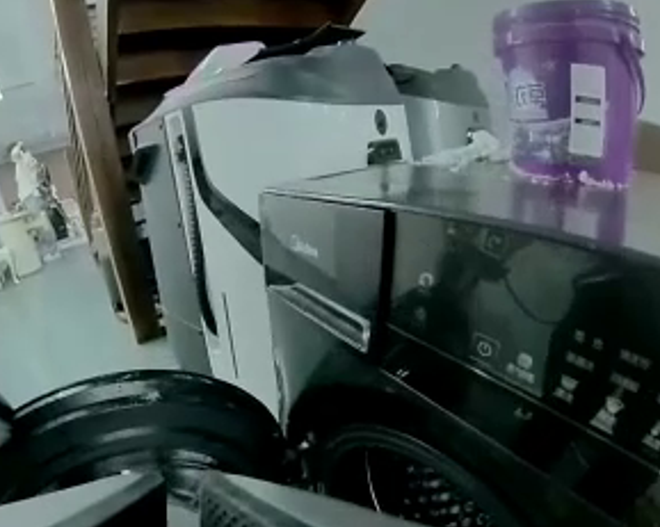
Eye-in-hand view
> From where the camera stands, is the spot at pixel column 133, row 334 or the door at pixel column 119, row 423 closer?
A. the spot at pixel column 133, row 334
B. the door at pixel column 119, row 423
B
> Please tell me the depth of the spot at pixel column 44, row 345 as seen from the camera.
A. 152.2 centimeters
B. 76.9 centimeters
A
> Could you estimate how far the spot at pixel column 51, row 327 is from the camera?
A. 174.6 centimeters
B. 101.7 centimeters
A
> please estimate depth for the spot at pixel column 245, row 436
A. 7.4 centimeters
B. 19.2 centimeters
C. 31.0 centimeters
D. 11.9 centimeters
C
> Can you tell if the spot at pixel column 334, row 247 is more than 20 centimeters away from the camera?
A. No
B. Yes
B
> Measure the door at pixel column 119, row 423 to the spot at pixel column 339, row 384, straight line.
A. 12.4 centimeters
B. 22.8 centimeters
B
